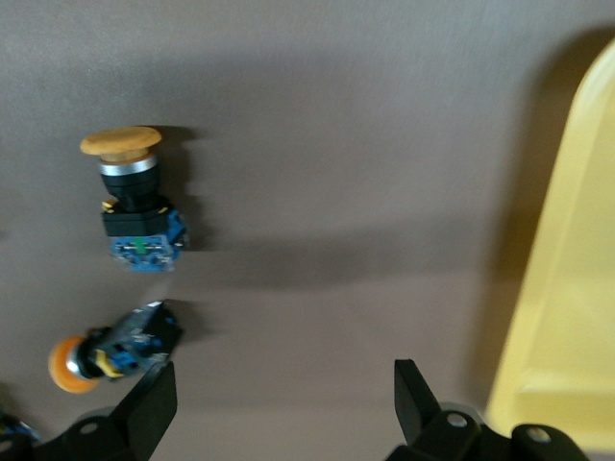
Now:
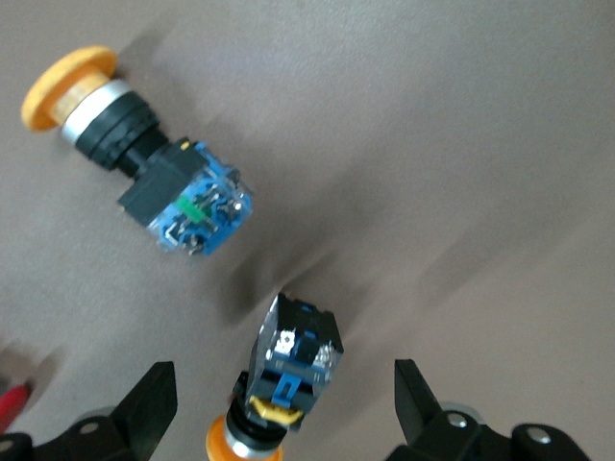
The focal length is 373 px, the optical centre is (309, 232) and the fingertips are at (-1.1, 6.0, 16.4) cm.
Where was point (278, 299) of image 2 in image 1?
[159, 304]
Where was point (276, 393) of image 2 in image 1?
[114, 357]
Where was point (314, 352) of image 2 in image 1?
[152, 353]
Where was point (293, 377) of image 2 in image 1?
[131, 357]
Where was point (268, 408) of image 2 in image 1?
[103, 362]
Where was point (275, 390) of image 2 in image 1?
[115, 355]
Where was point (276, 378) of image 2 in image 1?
[121, 350]
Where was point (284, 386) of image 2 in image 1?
[122, 357]
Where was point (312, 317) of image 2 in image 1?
[169, 329]
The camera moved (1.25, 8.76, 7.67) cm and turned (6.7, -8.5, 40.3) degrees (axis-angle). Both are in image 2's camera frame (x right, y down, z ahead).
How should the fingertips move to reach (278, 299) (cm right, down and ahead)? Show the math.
Same point in image 1: (159, 304)
Lens distortion: small
With the camera's turn undone = (159, 304) rotated by (-6.7, 8.5, -40.3) degrees = (307, 407)
Parallax in y = 407 - 299 = 108 px
Pixels from centre = 407 - 232 = 175 px
Depth = (focal length · move down - pixels from centre · move ahead) / parallax = (373 · 8.76 - 175 · 7.67) / 108 = (3267.48 - 1342.25) / 108 = 1925.23 / 108 = 17.8 cm
Right of the camera = (x - centre x) · depth / focal length = (278 - 309) · 17.8 / 373 = -1.5 cm
Down from the camera = (y - centre y) · depth / focal length = (299 - 232) · 17.8 / 373 = 3.2 cm
From the fingertips = (right, down, depth) - fingertips = (-1.5, 3.2, 17.8) - (-1.1, 6.0, 16.4) = (-0.4, -2.8, 1.4) cm
Between the fingers? no
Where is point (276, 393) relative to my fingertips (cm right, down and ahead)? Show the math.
Same point in image 1: (114, 357)
Lens distortion: small
With the camera's turn undone = (114, 357) rotated by (-6.7, 8.5, -40.3) degrees = (307, 480)
Parallax in y = 480 - 393 = 87 px
Pixels from centre = 480 - 232 = 248 px
Depth = (focal length · move down - pixels from centre · move ahead) / parallax = (373 · 8.76 - 248 · 7.67) / 87 = (3267.48 - 1902.16) / 87 = 1365.32 / 87 = 15.7 cm
Right of the camera = (x - centre x) · depth / focal length = (276 - 309) · 15.7 / 373 = -1.4 cm
Down from the camera = (y - centre y) · depth / focal length = (393 - 232) · 15.7 / 373 = 6.8 cm
From the fingertips = (right, down, depth) - fingertips = (-1.4, 6.8, 15.7) - (-1.1, 6.0, 16.4) = (-0.3, 0.8, -0.7) cm
Between the fingers? yes
